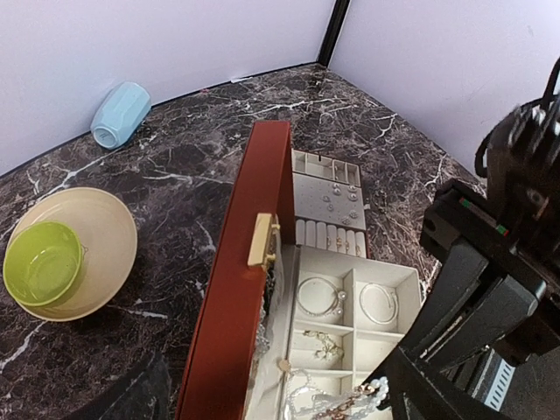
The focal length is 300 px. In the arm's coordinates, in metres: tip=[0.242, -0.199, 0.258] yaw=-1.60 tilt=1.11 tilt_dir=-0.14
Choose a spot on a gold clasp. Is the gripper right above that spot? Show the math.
Gold clasp: at (261, 255)
Where the gripper would land: (231, 402)
Error right in the picture: about -0.004 m
Error up in the picture: about 0.058 m
Picture right, in the arm's axes = (cos(yaw), sin(yaw)) = (cos(-1.60), sin(-1.60)) = (-0.029, -1.000)
Picture up, in the arm's axes = (-sin(yaw), cos(yaw)) = (1.000, -0.029)
Move = error right * picture right + error up * picture up = -0.004 * (-0.029, -1.000) + 0.058 * (1.000, -0.029) = (0.058, 0.002) m
New position = tip + move = (0.242, -0.199) + (0.058, 0.002) = (0.300, -0.197) m
Length of the move = sqrt(0.058^2 + 0.002^2) = 0.058 m
Lined up (within 0.02 m)? 0.058 >= 0.02, so no
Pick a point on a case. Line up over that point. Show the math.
Case: at (318, 312)
Where the gripper would land: (231, 402)
Error right in the picture: about 0.102 m
Error up in the picture: about 0.111 m
Picture right, in the arm's axes = (cos(yaw), sin(yaw)) = (cos(-1.60), sin(-1.60)) = (-0.029, -1.000)
Picture up, in the arm's axes = (-sin(yaw), cos(yaw)) = (1.000, -0.029)
Move = error right * picture right + error up * picture up = 0.102 * (-0.029, -1.000) + 0.111 * (1.000, -0.029) = (0.108, -0.105) m
New position = tip + move = (0.242, -0.199) + (0.108, -0.105) = (0.350, -0.304) m
Length of the move = sqrt(0.108^2 + (-0.105)^2) = 0.151 m
Lined up already (within 0.02 m)? 0.151 >= 0.02, so no
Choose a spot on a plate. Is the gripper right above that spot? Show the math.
Plate: at (100, 218)
Where the gripper would land: (231, 402)
Error right in the picture: about -0.200 m
Error up in the picture: about 0.213 m
Picture right, in the arm's axes = (cos(yaw), sin(yaw)) = (cos(-1.60), sin(-1.60)) = (-0.029, -1.000)
Picture up, in the arm's axes = (-sin(yaw), cos(yaw)) = (1.000, -0.029)
Move = error right * picture right + error up * picture up = -0.200 * (-0.029, -1.000) + 0.213 * (1.000, -0.029) = (0.219, 0.194) m
New position = tip + move = (0.242, -0.199) + (0.219, 0.194) = (0.461, -0.005) m
Length of the move = sqrt(0.219^2 + 0.194^2) = 0.293 m
Lined up (within 0.02 m)? 0.293 >= 0.02, so no
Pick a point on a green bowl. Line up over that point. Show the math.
Green bowl: at (44, 255)
Where the gripper would land: (231, 402)
Error right in the picture: about -0.260 m
Error up in the picture: about 0.136 m
Picture right, in the arm's axes = (cos(yaw), sin(yaw)) = (cos(-1.60), sin(-1.60)) = (-0.029, -1.000)
Picture up, in the arm's axes = (-sin(yaw), cos(yaw)) = (1.000, -0.029)
Move = error right * picture right + error up * picture up = -0.260 * (-0.029, -1.000) + 0.136 * (1.000, -0.029) = (0.144, 0.256) m
New position = tip + move = (0.242, -0.199) + (0.144, 0.256) = (0.386, 0.057) m
Length of the move = sqrt(0.144^2 + 0.256^2) = 0.294 m
Lined up already (within 0.02 m)? 0.294 >= 0.02, so no
